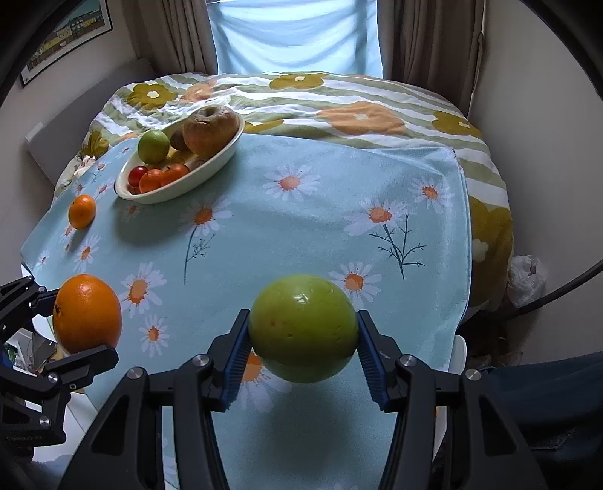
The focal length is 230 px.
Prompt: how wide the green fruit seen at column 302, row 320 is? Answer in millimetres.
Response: Roughly 48 millimetres.

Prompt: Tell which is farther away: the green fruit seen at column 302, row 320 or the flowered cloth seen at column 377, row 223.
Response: That would be the flowered cloth.

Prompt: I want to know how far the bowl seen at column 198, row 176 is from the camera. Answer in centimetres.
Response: Roughly 21.8 centimetres from the viewpoint.

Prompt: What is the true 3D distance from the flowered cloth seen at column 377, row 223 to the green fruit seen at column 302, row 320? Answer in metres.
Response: About 0.144 metres, straight-line.

